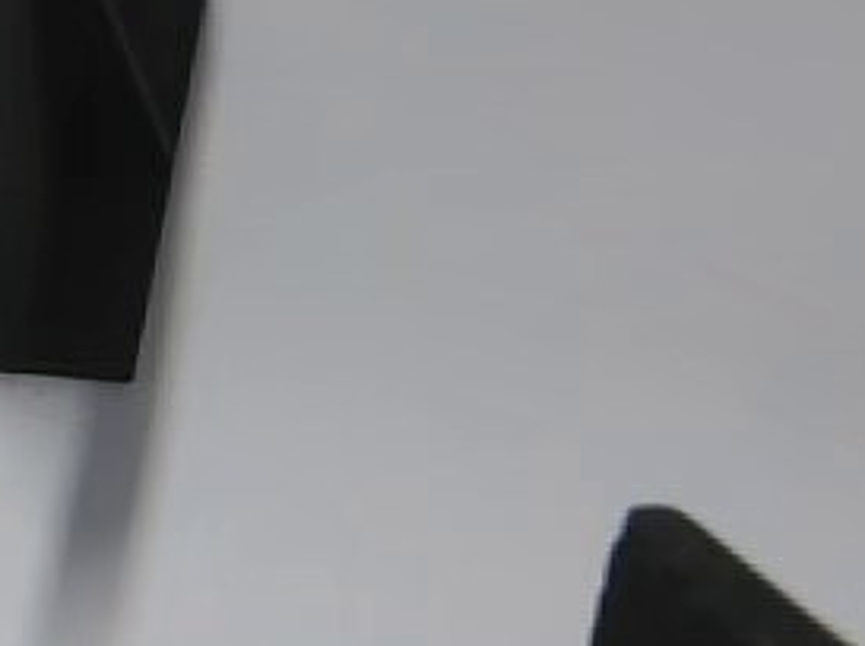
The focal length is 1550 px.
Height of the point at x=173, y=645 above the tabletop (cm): 0
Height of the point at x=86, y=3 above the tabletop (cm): 6
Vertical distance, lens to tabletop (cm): 34
